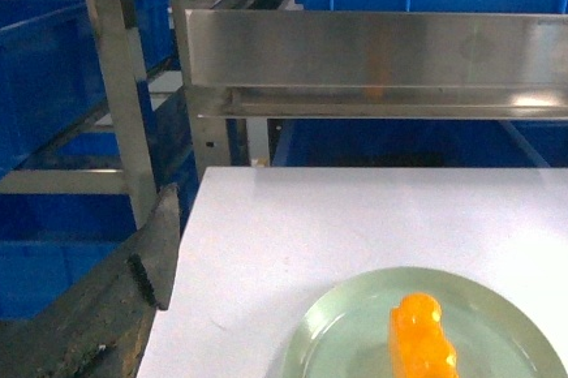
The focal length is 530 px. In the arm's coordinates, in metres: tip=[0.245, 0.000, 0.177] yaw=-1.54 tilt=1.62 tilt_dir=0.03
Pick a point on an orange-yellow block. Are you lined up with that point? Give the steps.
Orange-yellow block: at (424, 357)
Spot straight below the gripper: below the picture
Offset right in the picture ≈ 0.040 m
Offset up in the picture ≈ 0.126 m
Picture right, in the arm's axes = (cos(yaw), sin(yaw)) = (cos(-1.54), sin(-1.54)) = (0.031, -1.000)
Picture up, in the arm's axes = (-sin(yaw), cos(yaw)) = (1.000, 0.031)
Move = offset right × picture right + offset up × picture up = 0.040 × (0.031, -1.000) + 0.126 × (1.000, 0.031) = (0.127, -0.036) m
Target = tip + move = (0.245, 0.000) + (0.127, -0.036) = (0.372, -0.036) m
Length of the move = √(0.127² + (-0.036)²) = 0.132 m
Lined up (within 0.02 m)? 0.132 ≥ 0.02, so no
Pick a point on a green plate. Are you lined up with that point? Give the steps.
Green plate: at (336, 361)
Spot straight below the gripper: below the picture
Offset right in the picture ≈ -0.011 m
Offset up in the picture ≈ 0.161 m
Picture right, in the arm's axes = (cos(yaw), sin(yaw)) = (cos(-1.54), sin(-1.54)) = (0.031, -1.000)
Picture up, in the arm's axes = (-sin(yaw), cos(yaw)) = (1.000, 0.031)
Move = offset right × picture right + offset up × picture up = -0.011 × (0.031, -1.000) + 0.161 × (1.000, 0.031) = (0.161, 0.016) m
Target = tip + move = (0.245, 0.000) + (0.161, 0.016) = (0.406, 0.016) m
Length of the move = √(0.161² + 0.016²) = 0.162 m
Lined up (within 0.02 m)? 0.162 ≥ 0.02, so no
